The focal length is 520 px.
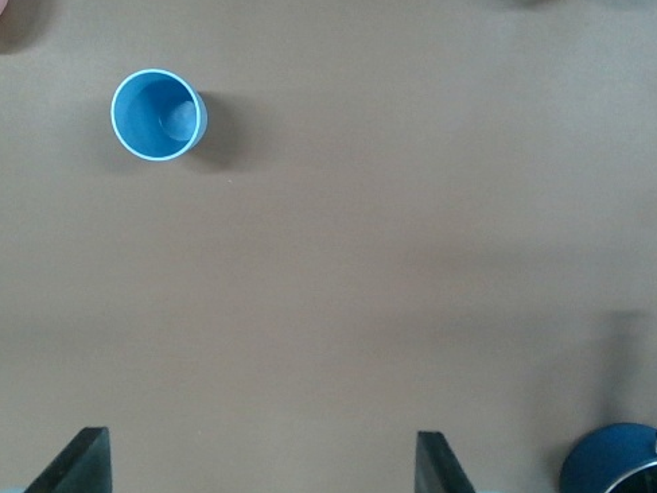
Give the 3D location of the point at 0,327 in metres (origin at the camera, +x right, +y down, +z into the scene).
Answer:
(-0.389, 0.097, 0.593)

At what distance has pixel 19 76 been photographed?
1.757 ft

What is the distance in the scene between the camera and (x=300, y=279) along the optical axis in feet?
1.97

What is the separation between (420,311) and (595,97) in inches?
11.87

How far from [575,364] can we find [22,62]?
719 millimetres

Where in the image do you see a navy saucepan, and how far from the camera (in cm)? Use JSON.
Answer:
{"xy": [656, 482], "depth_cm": 59.8}

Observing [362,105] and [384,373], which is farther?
[384,373]

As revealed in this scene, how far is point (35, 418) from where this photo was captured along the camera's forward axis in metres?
0.62

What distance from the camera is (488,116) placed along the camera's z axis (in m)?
0.57

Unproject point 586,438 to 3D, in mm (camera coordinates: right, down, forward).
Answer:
(324, 242, 665)

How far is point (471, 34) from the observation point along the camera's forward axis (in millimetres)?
555

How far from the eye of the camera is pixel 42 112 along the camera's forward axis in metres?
0.55

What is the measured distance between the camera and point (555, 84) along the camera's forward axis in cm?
57.1

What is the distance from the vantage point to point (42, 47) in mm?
531

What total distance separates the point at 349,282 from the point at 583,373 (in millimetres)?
313

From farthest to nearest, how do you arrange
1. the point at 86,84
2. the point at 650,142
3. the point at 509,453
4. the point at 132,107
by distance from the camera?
the point at 509,453 > the point at 650,142 > the point at 86,84 > the point at 132,107

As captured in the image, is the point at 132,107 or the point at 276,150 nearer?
the point at 132,107

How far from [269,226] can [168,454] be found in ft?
1.05
